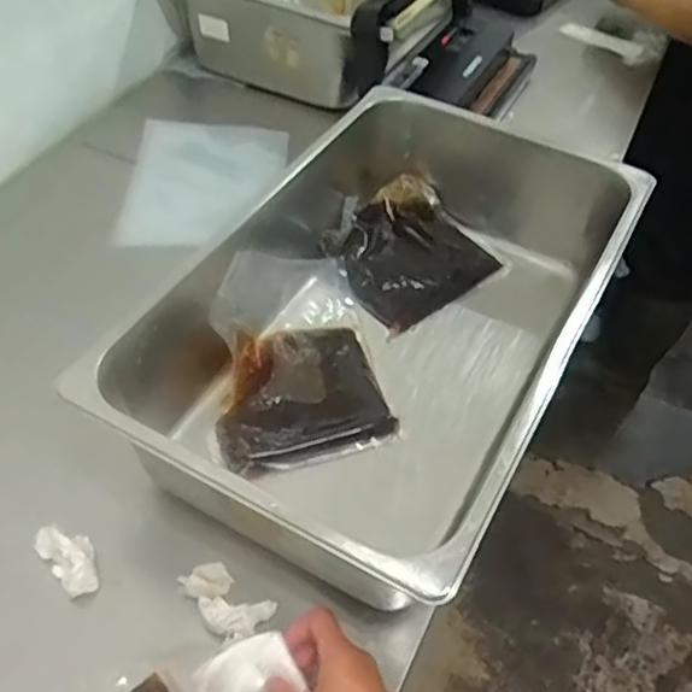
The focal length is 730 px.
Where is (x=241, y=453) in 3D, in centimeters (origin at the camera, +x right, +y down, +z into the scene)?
(-9.5, 9.9, 66.6)

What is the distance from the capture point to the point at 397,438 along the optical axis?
69.8 centimetres

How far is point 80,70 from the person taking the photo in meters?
1.009

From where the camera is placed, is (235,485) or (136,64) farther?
(136,64)

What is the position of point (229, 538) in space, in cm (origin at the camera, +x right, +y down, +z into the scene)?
(-10.0, 16.6, 62.7)

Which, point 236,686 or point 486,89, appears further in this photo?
point 486,89

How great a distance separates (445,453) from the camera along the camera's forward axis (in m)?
0.689

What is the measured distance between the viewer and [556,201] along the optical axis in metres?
0.836

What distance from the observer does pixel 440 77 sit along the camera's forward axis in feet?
3.561

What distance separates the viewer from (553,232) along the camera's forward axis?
86.0cm

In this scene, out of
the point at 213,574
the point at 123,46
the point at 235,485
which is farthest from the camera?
the point at 123,46

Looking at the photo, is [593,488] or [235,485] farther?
[593,488]

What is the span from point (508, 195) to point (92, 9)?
62.8cm

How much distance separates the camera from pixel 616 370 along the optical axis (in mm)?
1895

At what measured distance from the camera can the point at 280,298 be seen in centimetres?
76.1

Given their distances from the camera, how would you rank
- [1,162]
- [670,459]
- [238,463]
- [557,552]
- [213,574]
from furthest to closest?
[670,459] → [557,552] → [1,162] → [238,463] → [213,574]

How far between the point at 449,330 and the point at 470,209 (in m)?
0.186

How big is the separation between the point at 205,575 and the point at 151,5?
0.880 m

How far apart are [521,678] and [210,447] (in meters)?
1.003

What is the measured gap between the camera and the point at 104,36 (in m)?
1.034

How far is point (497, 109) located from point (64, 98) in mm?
640

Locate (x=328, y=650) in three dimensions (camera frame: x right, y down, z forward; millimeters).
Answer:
(-11, 199, 477)
